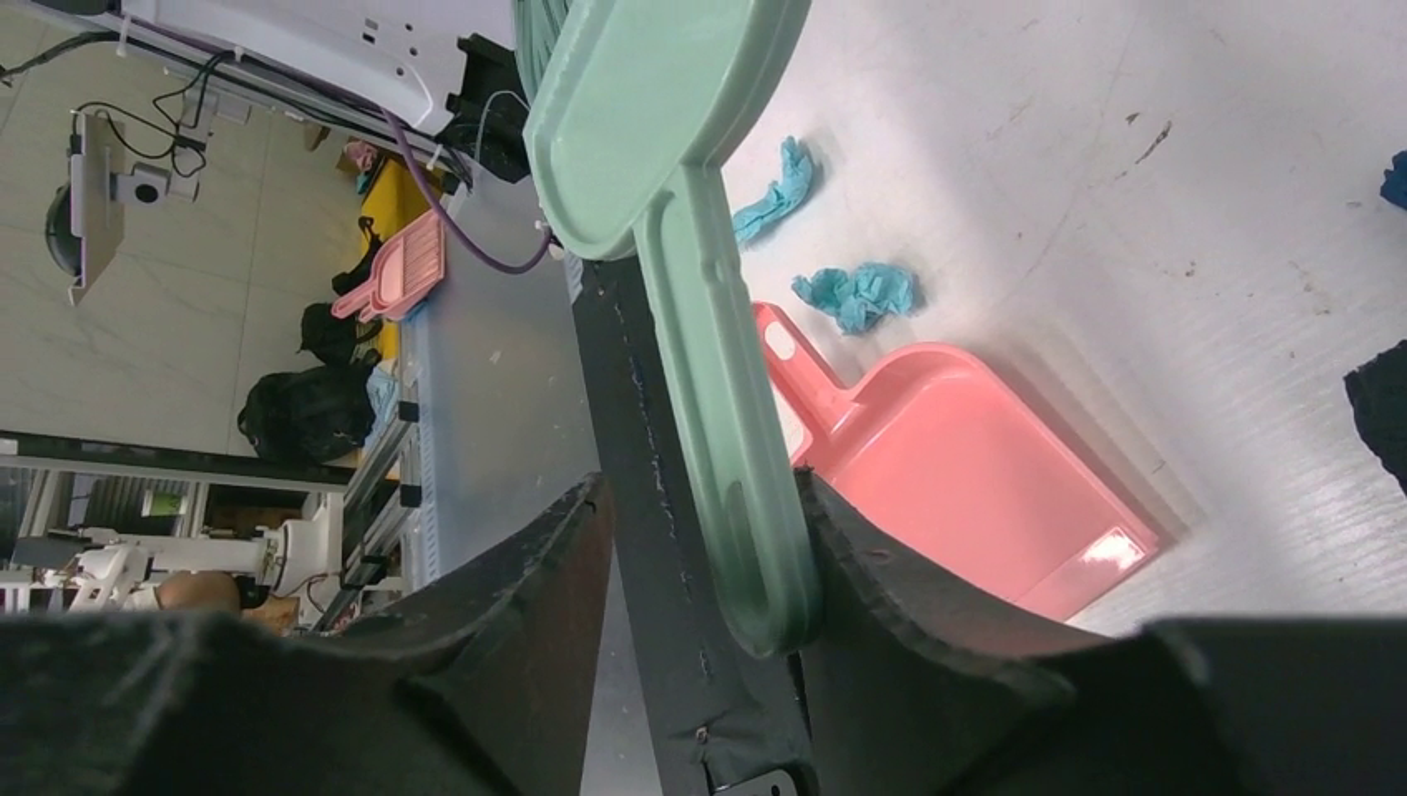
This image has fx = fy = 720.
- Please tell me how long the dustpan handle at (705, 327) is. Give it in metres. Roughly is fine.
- approx. 0.08 m
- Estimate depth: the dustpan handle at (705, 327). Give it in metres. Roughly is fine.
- approx. 0.12 m
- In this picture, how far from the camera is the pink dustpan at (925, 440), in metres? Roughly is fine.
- approx. 0.33 m
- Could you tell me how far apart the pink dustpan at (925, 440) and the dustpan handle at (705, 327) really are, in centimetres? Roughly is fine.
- approx. 24 cm
